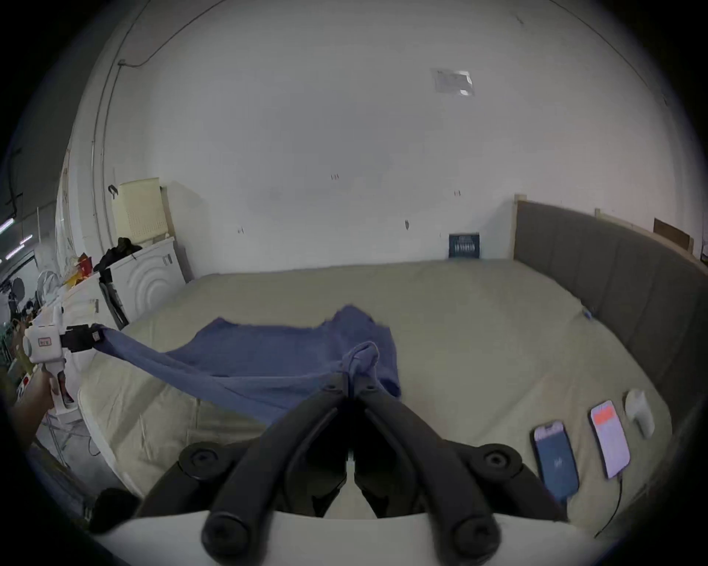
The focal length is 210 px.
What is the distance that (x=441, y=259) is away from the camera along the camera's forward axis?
3.451 ft

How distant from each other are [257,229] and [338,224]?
19.42 inches

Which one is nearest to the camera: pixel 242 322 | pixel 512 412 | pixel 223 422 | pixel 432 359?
pixel 512 412

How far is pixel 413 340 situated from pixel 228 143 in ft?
4.615

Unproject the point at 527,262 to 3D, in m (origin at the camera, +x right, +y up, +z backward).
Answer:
(0.792, 0.098, -0.739)

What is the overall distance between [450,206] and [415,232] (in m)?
0.231

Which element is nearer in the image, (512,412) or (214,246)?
(512,412)

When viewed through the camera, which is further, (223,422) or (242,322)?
(242,322)

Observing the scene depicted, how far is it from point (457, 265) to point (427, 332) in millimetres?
545

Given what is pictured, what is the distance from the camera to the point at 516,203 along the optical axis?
2.679 feet

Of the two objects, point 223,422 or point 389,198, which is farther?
point 389,198

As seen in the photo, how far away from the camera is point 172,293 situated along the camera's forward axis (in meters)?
1.118

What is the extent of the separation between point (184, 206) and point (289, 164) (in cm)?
91.3

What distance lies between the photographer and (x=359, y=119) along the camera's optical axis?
0.827 metres

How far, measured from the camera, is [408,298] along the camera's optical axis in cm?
66.9

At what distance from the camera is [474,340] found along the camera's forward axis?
17.01 inches

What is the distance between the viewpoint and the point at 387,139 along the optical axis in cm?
85.3

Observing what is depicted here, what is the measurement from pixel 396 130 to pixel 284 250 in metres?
0.887

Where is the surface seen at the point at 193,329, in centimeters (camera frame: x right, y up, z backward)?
(-59.0, -17.0, -61.0)

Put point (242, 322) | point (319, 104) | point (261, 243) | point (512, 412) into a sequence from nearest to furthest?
point (512, 412) < point (242, 322) < point (319, 104) < point (261, 243)

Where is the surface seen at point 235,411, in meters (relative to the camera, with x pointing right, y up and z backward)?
(-0.232, -0.251, -0.317)

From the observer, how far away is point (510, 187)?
83.7 centimetres

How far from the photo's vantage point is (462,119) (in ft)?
2.433
